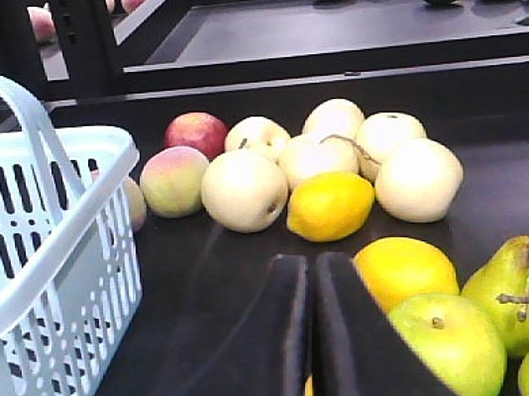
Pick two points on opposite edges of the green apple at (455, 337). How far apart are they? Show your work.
Physical size ≈ 7.4 cm
Endpoints: (414, 296), (501, 383)
Size in pixels = √((501 - 414)² + (383 - 296)²) = 123 px
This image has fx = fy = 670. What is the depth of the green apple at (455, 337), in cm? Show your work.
Depth = focal length × physical size / size in pixels = 670 × 7.4 / 123 = 40.3 cm
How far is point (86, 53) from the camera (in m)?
0.895
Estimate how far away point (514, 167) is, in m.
0.727
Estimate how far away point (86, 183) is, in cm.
55.7
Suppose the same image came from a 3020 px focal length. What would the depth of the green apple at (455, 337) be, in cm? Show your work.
Depth = focal length × physical size / size in pixels = 3020 × 7.4 / 123 = 181.7 cm
